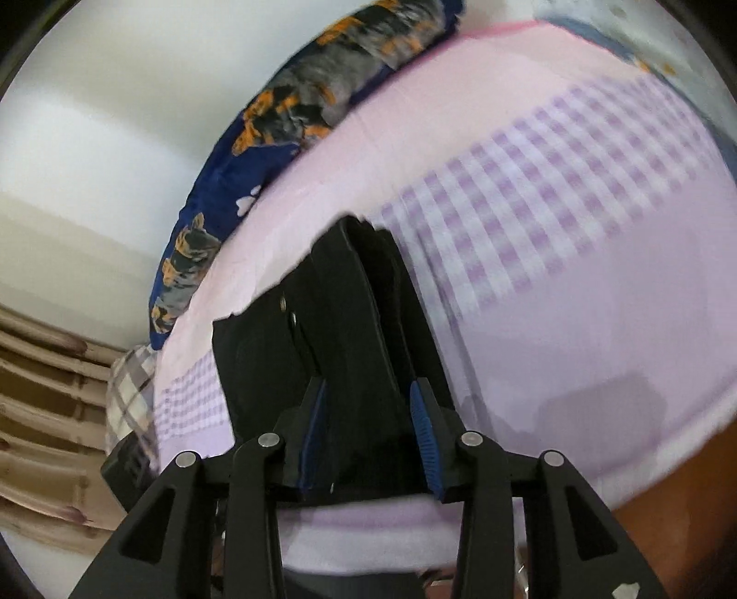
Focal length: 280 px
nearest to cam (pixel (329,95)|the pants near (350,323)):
pants near (350,323)
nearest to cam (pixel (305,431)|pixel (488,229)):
pixel (305,431)
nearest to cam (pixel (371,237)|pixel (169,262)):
pixel (371,237)
